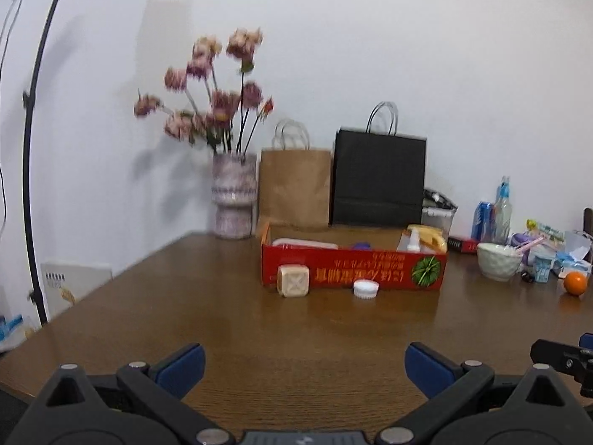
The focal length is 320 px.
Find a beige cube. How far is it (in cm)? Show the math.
Location: (292, 276)
Edge pixels: (277, 281), (309, 281)
Size in pixels = 309 − 277 = 32 px
Real size ≈ 4.8 cm
Depth = focal length × real size ÷ size in pixels = 320 × 4.8 ÷ 32 = 48.0 cm
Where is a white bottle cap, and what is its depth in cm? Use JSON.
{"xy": [365, 288], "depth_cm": 49.1}
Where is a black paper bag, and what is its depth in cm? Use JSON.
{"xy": [378, 170], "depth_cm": 81.2}
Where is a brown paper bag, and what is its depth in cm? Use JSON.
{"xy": [294, 176], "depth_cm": 86.6}
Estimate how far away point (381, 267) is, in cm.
51.9
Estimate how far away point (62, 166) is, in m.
0.889
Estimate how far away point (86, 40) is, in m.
0.743
